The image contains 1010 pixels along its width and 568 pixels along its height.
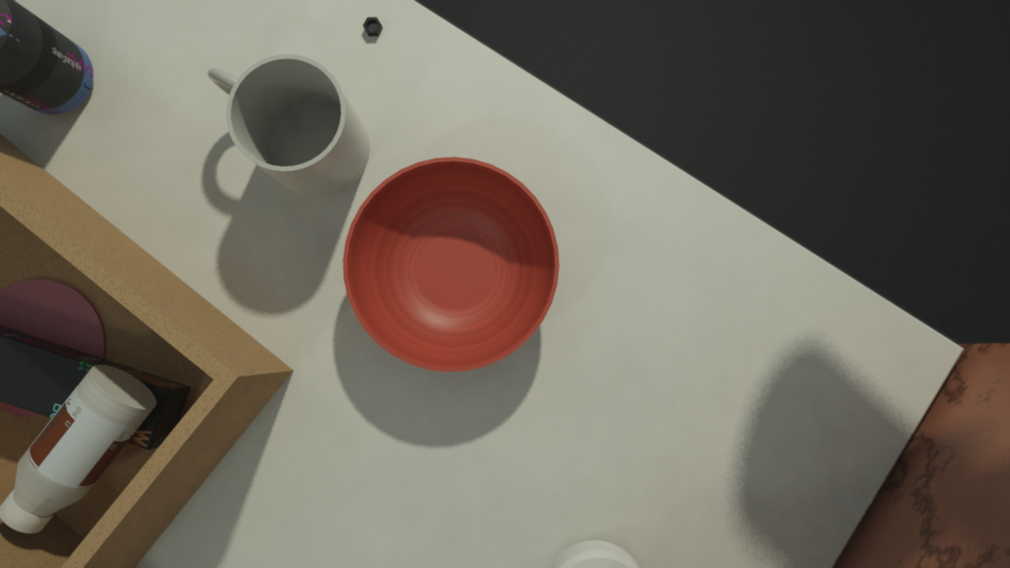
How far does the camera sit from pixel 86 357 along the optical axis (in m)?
0.55

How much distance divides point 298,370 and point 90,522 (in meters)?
0.19

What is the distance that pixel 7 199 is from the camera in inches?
18.23

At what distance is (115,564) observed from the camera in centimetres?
50.7

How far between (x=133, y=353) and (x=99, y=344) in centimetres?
2.5

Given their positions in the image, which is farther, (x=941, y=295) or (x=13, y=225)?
(x=941, y=295)

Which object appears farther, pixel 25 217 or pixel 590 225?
pixel 590 225

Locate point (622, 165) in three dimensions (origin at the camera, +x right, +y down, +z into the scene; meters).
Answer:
(0.090, -0.091, 0.586)

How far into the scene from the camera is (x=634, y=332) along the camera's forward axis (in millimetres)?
576

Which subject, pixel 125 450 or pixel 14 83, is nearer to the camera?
pixel 14 83

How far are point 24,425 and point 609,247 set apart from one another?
45.7 cm

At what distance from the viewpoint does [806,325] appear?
0.58 meters

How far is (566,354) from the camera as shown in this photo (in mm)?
574

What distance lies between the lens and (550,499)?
56.6 centimetres

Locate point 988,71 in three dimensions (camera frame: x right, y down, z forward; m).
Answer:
(0.973, -0.427, 1.534)

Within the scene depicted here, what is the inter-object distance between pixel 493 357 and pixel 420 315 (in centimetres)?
7.7

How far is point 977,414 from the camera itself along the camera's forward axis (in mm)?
528
